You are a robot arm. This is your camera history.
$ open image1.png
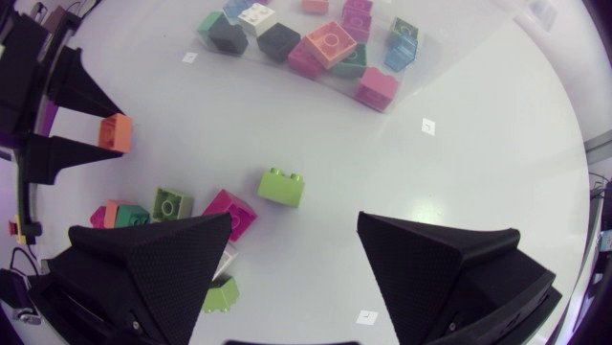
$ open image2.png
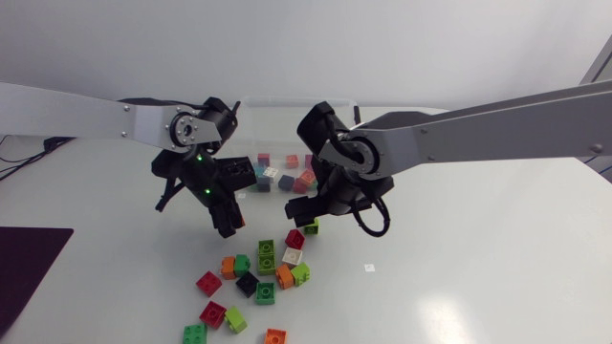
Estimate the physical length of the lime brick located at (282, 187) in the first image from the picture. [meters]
0.032 metres
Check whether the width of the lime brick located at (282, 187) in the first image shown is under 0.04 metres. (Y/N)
Y
